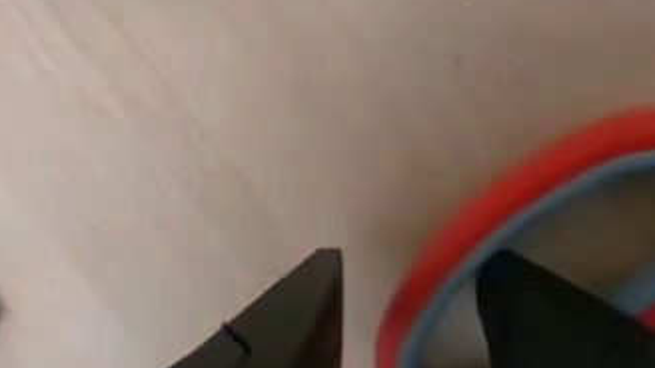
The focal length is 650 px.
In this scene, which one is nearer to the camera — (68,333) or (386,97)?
(386,97)

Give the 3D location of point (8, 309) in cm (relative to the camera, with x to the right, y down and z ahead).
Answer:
(-5.1, 2.0, 10.6)

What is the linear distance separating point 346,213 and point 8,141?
0.169 feet

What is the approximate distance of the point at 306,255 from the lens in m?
0.09

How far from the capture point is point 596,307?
0.08m

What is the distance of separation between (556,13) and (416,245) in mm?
36

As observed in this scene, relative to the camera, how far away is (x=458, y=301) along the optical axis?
0.320 ft

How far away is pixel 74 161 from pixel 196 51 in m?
0.03

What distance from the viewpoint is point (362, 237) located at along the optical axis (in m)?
0.09

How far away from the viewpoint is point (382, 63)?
0.269 feet

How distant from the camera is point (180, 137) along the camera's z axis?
3.56 inches

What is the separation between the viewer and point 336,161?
87mm

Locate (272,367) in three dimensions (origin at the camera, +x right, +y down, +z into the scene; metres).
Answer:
(-0.005, 0.018, 0.066)

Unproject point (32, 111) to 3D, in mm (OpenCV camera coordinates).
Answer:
(-42, -11, 94)

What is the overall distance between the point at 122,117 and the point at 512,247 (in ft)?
0.19

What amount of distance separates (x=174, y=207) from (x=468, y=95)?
0.145ft

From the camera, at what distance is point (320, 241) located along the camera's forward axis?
0.09 meters

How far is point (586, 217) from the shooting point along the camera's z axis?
0.09 meters

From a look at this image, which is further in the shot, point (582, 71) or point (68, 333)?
point (68, 333)

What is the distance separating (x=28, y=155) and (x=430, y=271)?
0.199 ft
